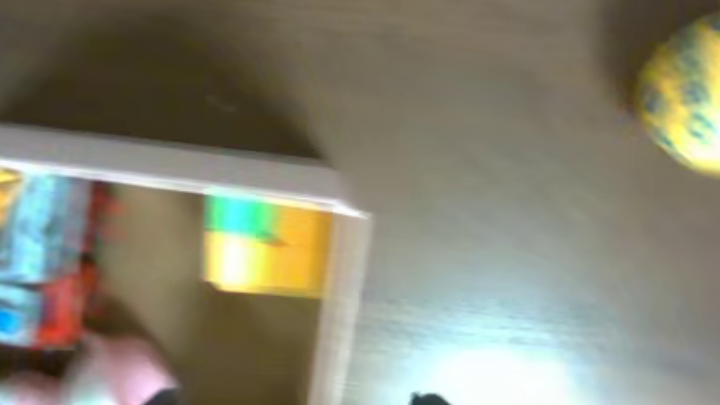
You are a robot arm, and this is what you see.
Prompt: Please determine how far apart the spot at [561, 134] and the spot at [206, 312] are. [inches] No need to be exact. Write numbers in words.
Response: nine inches

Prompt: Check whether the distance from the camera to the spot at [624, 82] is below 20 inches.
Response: yes

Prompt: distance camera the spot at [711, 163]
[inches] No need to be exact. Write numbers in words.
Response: ten inches

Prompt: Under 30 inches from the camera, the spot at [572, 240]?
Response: yes

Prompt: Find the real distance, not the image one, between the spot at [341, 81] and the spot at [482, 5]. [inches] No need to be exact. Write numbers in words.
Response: three inches

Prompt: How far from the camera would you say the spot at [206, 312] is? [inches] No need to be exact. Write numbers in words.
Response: eleven inches

